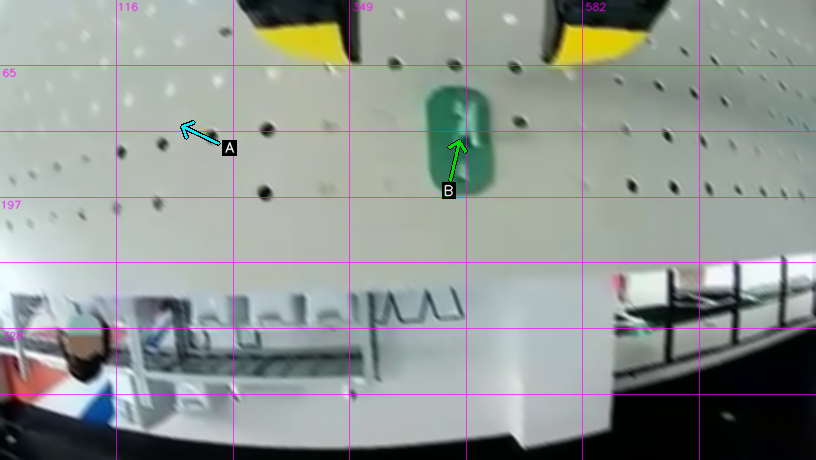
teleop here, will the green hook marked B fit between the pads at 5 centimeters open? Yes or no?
Yes
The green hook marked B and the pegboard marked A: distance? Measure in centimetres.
11.9 centimeters
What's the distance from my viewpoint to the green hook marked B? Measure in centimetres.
14.9 centimeters
